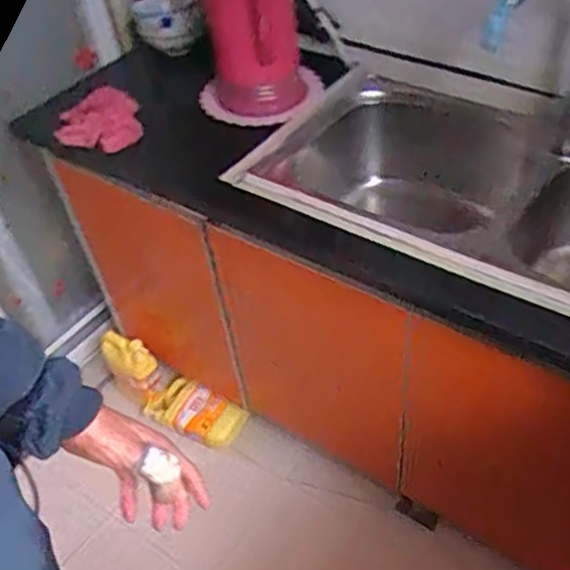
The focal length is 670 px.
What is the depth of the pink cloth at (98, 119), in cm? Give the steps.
Edge pixels: (54, 133), (143, 133)
True span: about 17.0 cm
Span in pixels = 143 - 54 = 89 px
Distance = focal length * true span / span in pixels = 670 * 17.0 / 89 = 128.0 cm
